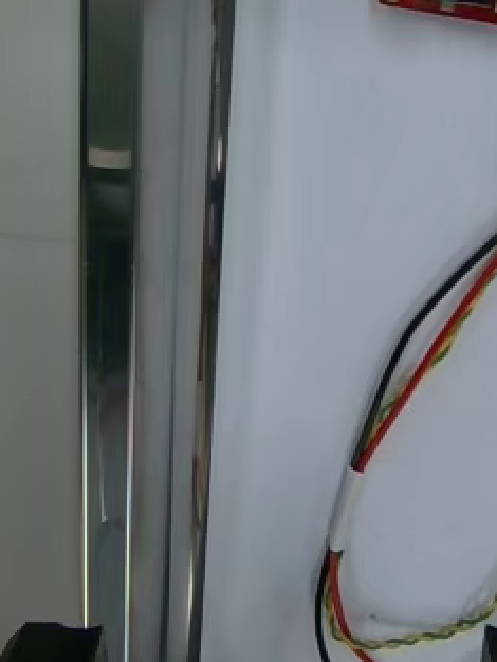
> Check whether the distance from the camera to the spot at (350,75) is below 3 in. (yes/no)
No.
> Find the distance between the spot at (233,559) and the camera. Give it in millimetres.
229 mm.
